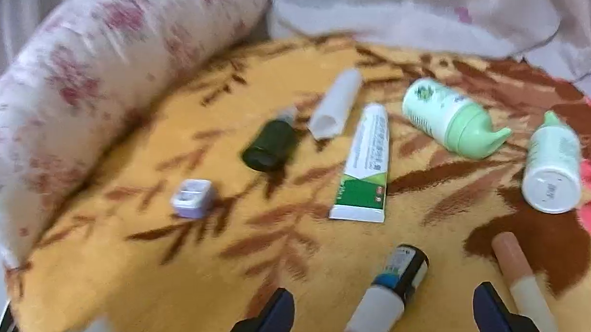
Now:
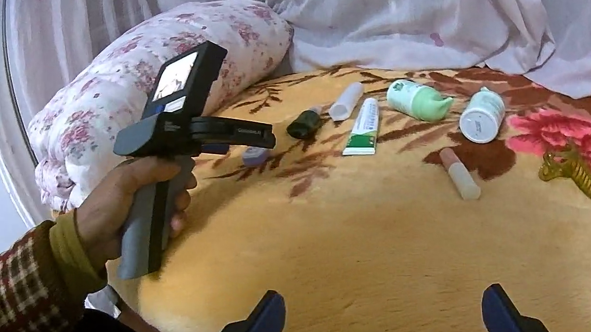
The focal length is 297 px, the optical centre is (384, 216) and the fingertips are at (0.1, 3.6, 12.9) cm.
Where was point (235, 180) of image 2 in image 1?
[160, 261]
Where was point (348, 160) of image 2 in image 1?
[339, 232]
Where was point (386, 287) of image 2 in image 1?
out of view
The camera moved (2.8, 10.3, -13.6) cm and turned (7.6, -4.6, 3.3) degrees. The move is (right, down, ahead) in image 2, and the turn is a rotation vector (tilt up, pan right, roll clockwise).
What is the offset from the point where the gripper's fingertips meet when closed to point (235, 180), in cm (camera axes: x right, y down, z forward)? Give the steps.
In image 1: (160, 261)
Lens distortion: too large to triangulate
Depth ≈ 31.2 cm
Right of the camera ≈ -17.3 cm
Down from the camera ≈ -4.1 cm
Offset = (right, down, depth) − fingertips = (-17.3, -4.1, 31.2) − (0.1, 3.6, 12.9) = (-17.4, -7.7, 18.3) cm
Between the fingers? no
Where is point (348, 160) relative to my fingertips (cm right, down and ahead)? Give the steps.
In image 1: (339, 232)
Lens distortion: small
Without the rotation = (339, 232) rotated by (-7.6, 4.6, -3.3) degrees = (365, 274)
Disparity in y = 274 − 160 = 114 px
Pixels from centre = 274 − 216 = 58 px
Depth = (focal length × move down − pixels from centre × move ahead) / disparity = (297 × 10.3 − 58 × (-13.6)) / 114 = (3059.1 − (-788.8)) / 114 = 3847.9 / 114 = 33.8 cm
Right of the camera = (x − centre x) × depth / focal length = (348 − 384) × 33.8 / 297 = -4.1 cm
Down from the camera = (y − centre y) × depth / focal length = (160 − 216) × 33.8 / 297 = -6.4 cm
Offset = (right, down, depth) − fingertips = (-4.1, -6.4, 33.8) − (0.1, 3.6, 12.9) = (-4.2, -10.0, 20.9) cm
Between the fingers? no
